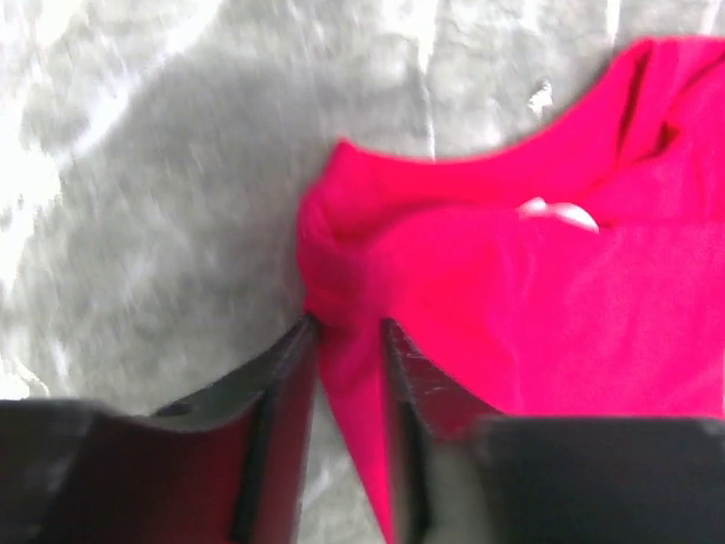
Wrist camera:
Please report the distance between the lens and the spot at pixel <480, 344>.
About 7.1 inches.
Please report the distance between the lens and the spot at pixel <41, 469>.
About 1.2 inches.
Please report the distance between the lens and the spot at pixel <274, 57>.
About 5.4 inches.
